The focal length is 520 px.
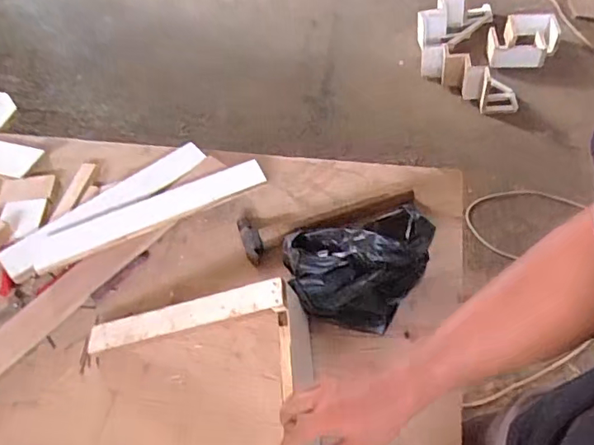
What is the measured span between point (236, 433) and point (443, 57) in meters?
1.71

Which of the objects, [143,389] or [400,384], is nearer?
[400,384]

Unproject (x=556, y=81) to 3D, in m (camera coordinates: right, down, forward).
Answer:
(0.972, -0.526, 1.914)

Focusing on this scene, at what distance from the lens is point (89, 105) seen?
2186 millimetres

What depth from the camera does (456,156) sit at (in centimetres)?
176.1

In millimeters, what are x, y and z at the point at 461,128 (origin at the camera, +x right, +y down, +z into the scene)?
(590, -338, 1845)

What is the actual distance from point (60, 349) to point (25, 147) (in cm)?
43.2

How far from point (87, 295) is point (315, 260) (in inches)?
14.27

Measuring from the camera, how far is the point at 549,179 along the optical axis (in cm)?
167.1

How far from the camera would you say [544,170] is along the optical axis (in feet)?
5.57

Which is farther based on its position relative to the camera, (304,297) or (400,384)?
(304,297)

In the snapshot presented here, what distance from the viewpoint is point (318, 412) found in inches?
21.40

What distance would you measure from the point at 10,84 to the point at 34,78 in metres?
0.15

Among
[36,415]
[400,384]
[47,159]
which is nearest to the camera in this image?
[400,384]

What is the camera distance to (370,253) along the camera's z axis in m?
0.74

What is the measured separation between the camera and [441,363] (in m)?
0.50

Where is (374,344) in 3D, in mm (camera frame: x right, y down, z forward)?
(111, 174, 736)

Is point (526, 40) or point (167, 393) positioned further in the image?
point (526, 40)

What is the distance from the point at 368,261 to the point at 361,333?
105mm

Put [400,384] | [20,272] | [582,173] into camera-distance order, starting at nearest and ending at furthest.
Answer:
[400,384] → [20,272] → [582,173]

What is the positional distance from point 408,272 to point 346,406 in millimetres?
266

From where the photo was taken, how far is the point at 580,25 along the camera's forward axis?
6.618ft

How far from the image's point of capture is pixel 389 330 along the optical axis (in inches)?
29.57
